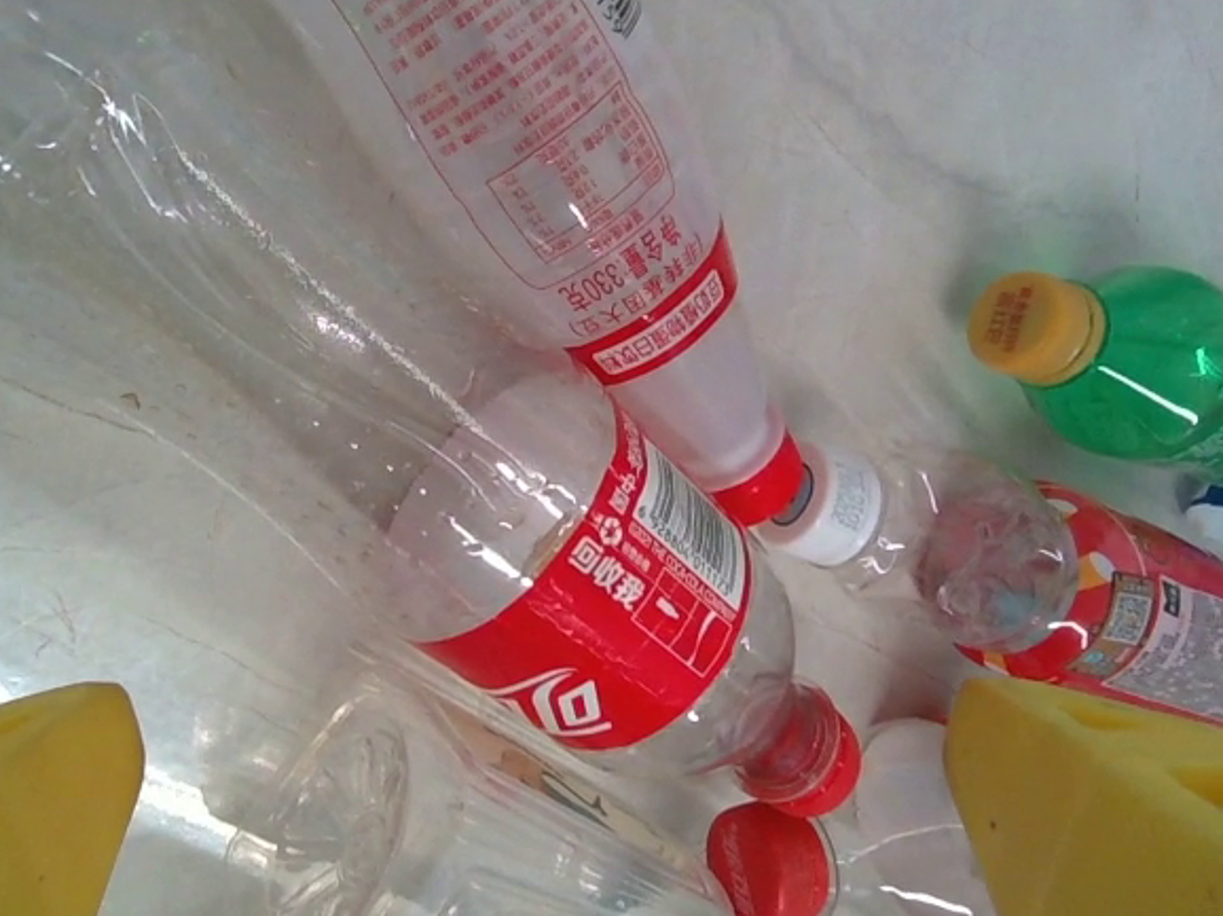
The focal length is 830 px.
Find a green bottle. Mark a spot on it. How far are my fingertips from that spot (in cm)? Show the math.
Where the fingertips would meet: pixel (540, 725), depth: about 9.3 cm
Green bottle: pixel (1118, 356), depth: about 23.7 cm
Ahead = object depth - fingertip depth = 23.7 - 9.3 = 14.4 cm
Right of the fingertips: about 16.7 cm
Down from the fingertips: about -5.1 cm
Straight-line distance = sqrt(ahead^2 + right^2 + down^2) = sqrt(14.4^2 + 16.7^2 + (-5.1)^2) = 22.6 cm
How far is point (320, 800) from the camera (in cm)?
19.0
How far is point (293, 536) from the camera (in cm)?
17.7
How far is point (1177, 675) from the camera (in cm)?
24.0
